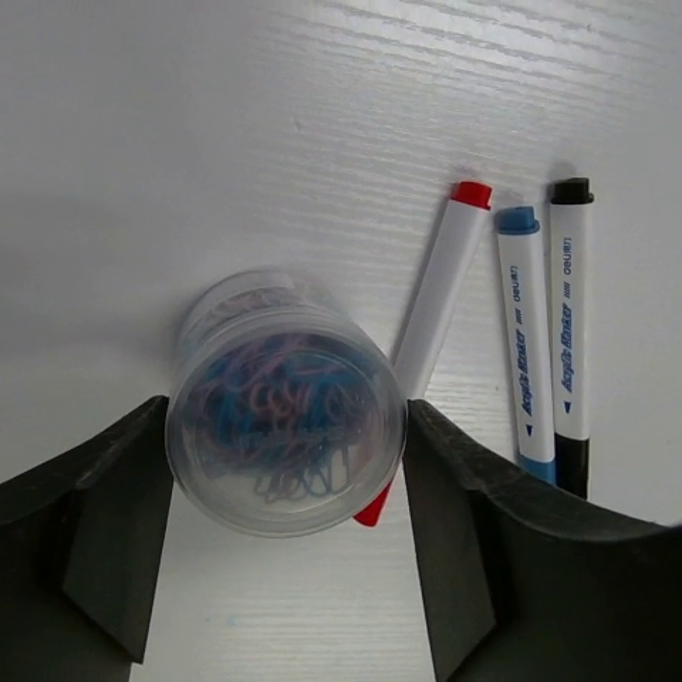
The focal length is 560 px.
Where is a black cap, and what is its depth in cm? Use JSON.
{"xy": [571, 192], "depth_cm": 17.6}
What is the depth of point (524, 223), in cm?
17.6
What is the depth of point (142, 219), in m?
0.162
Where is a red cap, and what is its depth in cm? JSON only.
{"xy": [471, 195], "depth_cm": 17.2}
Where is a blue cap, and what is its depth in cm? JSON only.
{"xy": [517, 341], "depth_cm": 19.5}
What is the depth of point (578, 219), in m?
0.179
